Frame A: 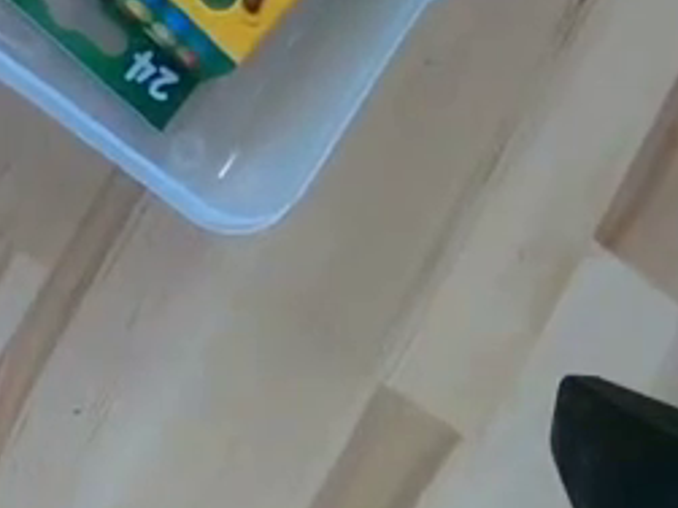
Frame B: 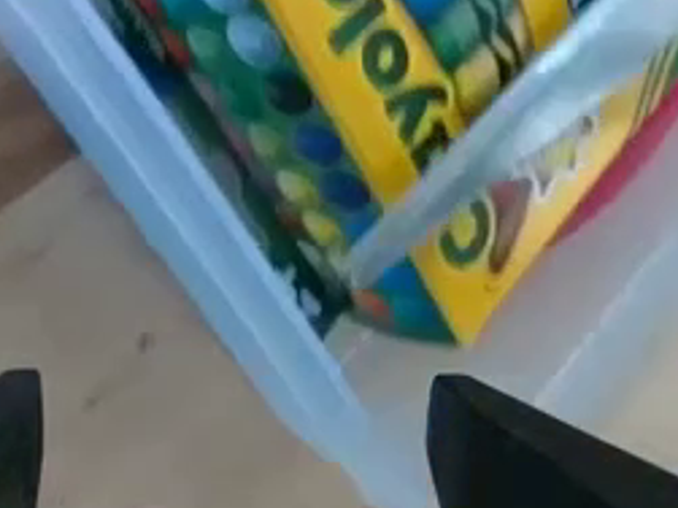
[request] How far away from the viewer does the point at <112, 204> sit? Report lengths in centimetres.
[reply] around 12.8cm
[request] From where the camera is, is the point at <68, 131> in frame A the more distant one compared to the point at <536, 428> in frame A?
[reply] nope
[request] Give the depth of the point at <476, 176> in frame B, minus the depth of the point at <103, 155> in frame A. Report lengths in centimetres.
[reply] -7.2cm
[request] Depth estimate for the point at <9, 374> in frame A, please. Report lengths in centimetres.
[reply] around 20.4cm
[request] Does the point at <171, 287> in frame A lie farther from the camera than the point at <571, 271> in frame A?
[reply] nope
